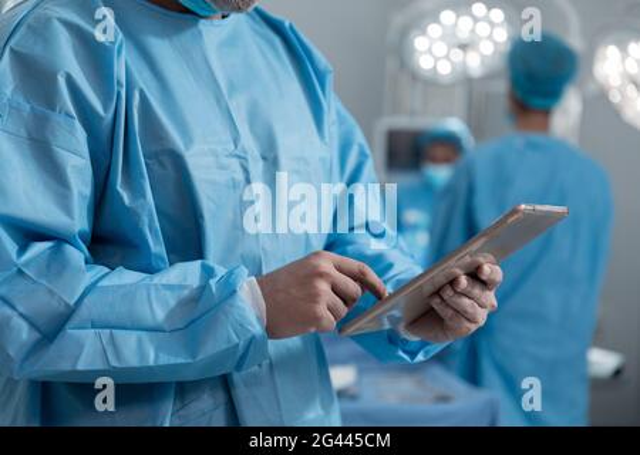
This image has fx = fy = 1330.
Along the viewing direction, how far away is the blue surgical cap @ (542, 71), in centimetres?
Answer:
296.4cm from the camera.
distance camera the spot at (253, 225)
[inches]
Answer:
61.3in, roughly.
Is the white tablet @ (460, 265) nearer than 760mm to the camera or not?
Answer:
Nope.
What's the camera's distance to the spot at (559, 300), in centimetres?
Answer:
Its depth is about 283.0cm.
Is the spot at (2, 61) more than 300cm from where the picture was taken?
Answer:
Nope.
